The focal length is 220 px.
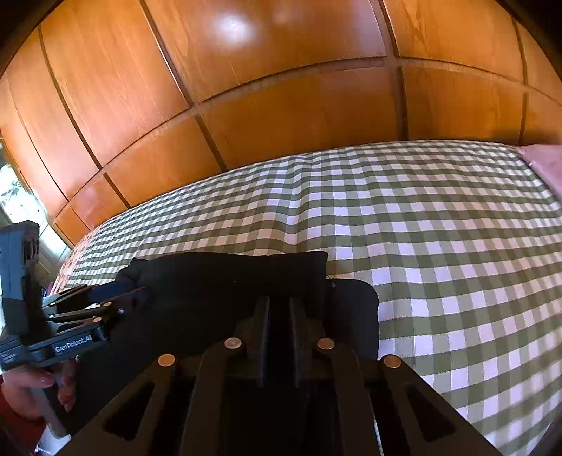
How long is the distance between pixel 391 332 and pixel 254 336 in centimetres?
10.3

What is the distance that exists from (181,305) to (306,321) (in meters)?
0.12

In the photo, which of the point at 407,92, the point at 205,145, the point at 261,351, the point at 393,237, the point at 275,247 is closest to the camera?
the point at 261,351

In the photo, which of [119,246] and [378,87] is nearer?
[378,87]

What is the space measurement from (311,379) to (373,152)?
323 mm

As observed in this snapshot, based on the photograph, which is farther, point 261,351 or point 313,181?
point 313,181

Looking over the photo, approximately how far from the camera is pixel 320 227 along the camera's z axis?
214 millimetres

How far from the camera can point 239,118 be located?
1.201 ft

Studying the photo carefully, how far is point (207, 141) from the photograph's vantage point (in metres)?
0.41

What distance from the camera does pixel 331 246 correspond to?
19.5cm

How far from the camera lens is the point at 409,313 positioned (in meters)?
0.13

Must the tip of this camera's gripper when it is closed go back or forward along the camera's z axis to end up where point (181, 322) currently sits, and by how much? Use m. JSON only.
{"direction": "forward", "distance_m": 0.026}

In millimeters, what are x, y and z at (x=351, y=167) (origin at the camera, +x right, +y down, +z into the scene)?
(101, -102, 274)

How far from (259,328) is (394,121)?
41.7cm

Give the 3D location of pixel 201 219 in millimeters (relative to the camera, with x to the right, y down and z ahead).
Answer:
(-108, -33, 293)

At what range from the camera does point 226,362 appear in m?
0.06

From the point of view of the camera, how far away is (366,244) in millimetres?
184

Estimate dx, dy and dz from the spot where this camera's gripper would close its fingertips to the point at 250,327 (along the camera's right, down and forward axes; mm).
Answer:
(-12, -1, -42)

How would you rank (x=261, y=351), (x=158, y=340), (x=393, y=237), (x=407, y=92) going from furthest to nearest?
1. (x=407, y=92)
2. (x=393, y=237)
3. (x=158, y=340)
4. (x=261, y=351)

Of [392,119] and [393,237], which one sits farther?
[392,119]

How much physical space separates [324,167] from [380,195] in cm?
10.3

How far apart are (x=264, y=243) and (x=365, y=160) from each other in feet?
0.63

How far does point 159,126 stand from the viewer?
38.5 cm

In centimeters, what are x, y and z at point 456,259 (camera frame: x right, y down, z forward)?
(15.7, 1.5, 14.3)

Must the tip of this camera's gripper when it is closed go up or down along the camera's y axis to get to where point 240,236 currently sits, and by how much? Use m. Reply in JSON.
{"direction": "up", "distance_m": 0.043}

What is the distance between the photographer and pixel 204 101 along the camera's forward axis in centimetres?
34.1

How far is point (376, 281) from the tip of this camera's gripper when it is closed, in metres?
0.08
